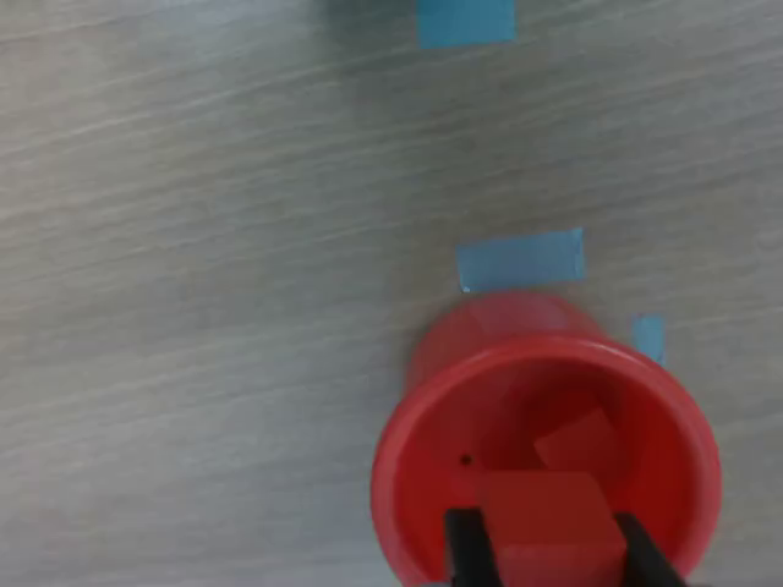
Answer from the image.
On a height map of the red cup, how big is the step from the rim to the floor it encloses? 3.0 in
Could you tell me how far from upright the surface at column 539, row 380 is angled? 79°
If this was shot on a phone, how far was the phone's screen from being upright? 74°
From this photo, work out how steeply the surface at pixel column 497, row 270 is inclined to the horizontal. 1°
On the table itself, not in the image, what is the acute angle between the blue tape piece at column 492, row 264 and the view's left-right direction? 7°
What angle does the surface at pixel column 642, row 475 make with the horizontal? 86°
